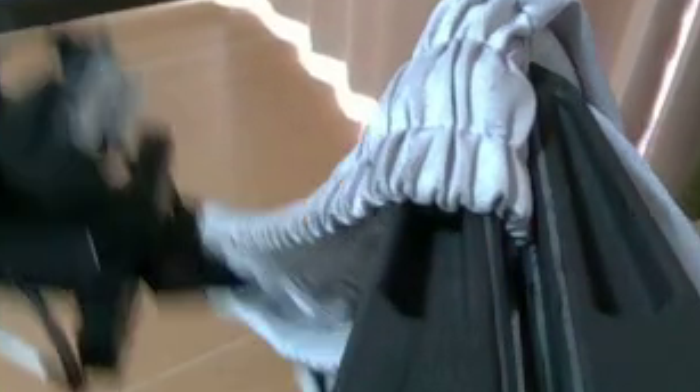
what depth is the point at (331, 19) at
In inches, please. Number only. 56.7
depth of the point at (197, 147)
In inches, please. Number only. 60.9
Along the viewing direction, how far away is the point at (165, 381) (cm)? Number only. 113.3
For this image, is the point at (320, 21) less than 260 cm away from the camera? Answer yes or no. yes
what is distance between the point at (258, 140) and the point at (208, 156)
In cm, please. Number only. 10.4
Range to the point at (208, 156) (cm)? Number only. 152.2
